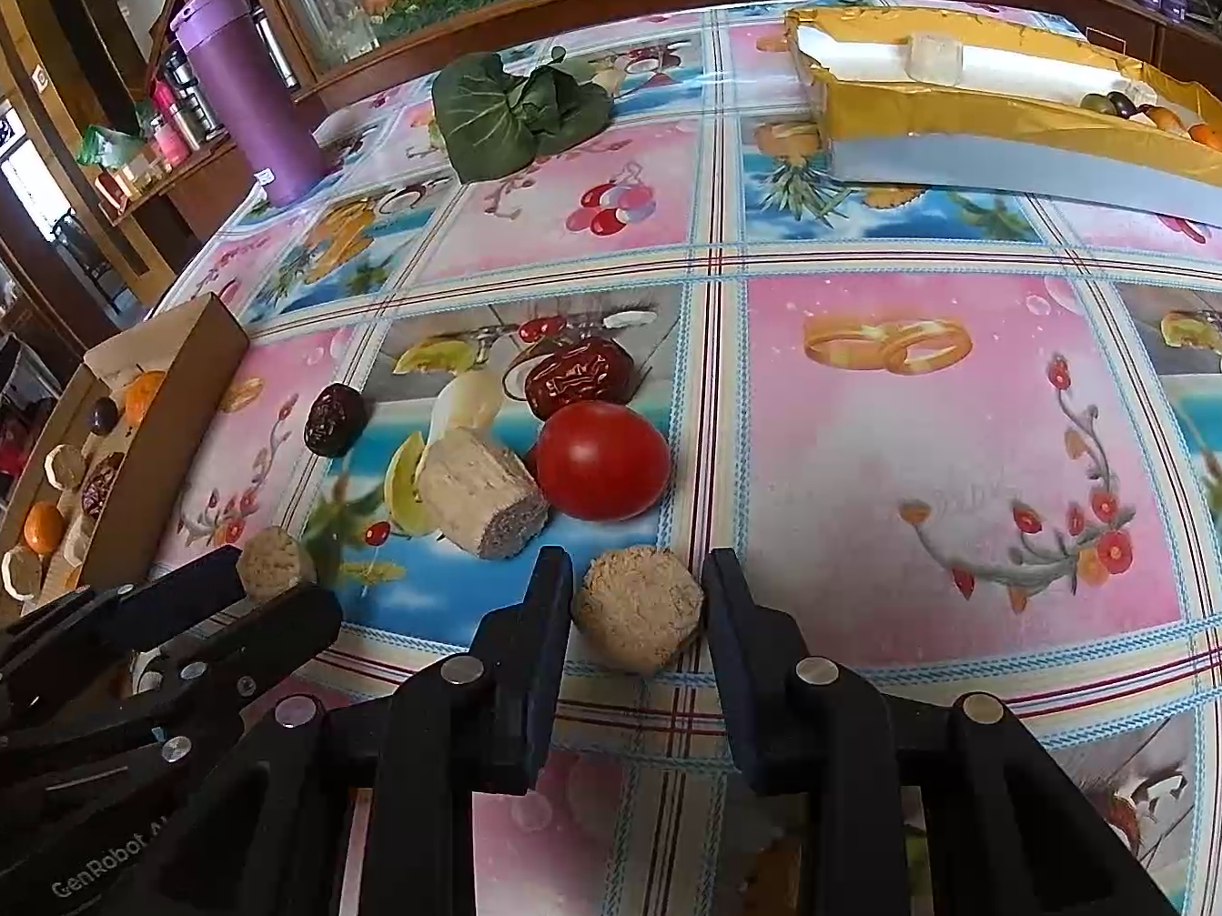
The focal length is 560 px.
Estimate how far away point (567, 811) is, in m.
0.101
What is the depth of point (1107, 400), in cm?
12.5
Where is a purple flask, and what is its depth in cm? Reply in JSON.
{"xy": [257, 115], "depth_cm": 33.1}
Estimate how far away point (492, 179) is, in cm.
28.9
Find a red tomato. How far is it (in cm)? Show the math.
Pixel: (601, 465)
Endpoints: (532, 461), (669, 461)
Span in the image = 669 - 532 = 137 px
Physical span: about 3.3 cm
Depth = focal length * physical span / span in the image = 560 * 3.3 / 137 = 13.5 cm
